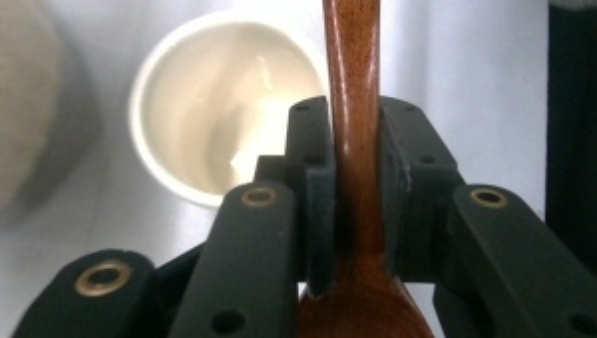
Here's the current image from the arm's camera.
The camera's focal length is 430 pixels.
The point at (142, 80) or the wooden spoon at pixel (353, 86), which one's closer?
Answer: the wooden spoon at pixel (353, 86)
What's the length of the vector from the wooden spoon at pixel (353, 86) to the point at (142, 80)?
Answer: 7.2 cm
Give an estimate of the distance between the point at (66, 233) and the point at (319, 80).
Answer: 13.9 cm
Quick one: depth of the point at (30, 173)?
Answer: 20.6 cm
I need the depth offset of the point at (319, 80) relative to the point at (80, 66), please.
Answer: -8.0 cm
